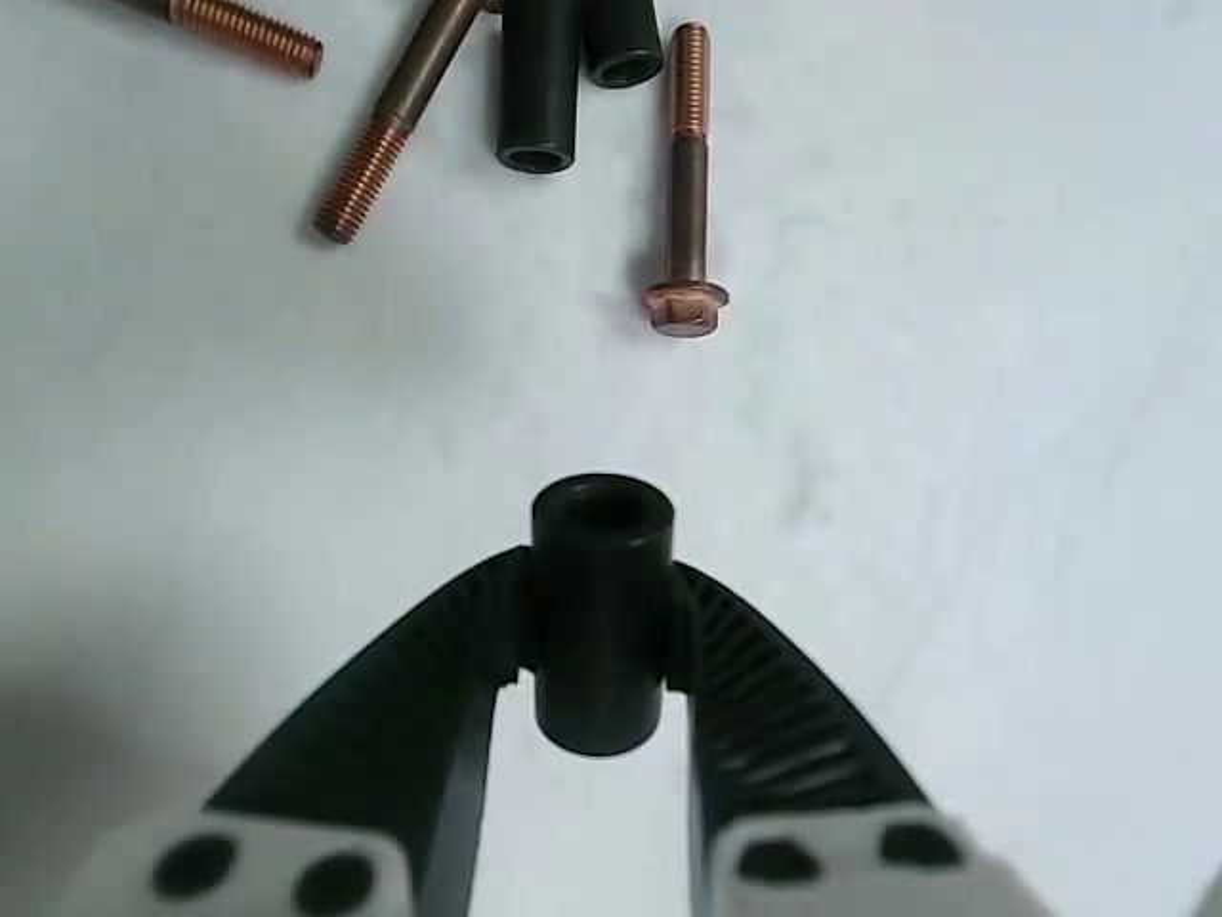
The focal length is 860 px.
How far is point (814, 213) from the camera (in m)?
0.220
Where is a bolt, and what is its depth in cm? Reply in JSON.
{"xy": [688, 182], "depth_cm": 20.4}
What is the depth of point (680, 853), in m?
0.208
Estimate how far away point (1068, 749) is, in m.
0.232
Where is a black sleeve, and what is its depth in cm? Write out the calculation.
Pixel: (602, 612)
Opposite edges: (607, 474), (607, 755)
Apparent span = 755 - 474 = 281 px
Real span ≈ 4.3 cm
Depth = focal length × real span / apparent span = 860 × 4.3 / 281 = 13.2 cm
